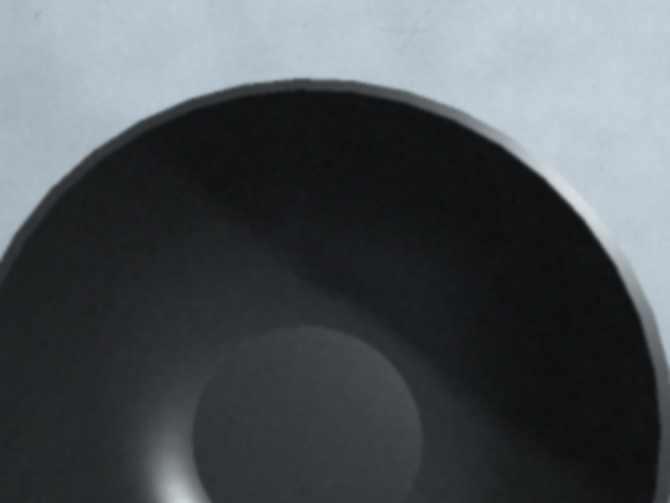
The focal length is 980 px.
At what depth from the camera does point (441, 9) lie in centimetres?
30.7

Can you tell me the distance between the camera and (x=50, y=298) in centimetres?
22.5

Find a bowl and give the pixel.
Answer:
(315,421)

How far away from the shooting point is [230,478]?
0.244 m

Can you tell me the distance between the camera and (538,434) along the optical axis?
0.778 feet
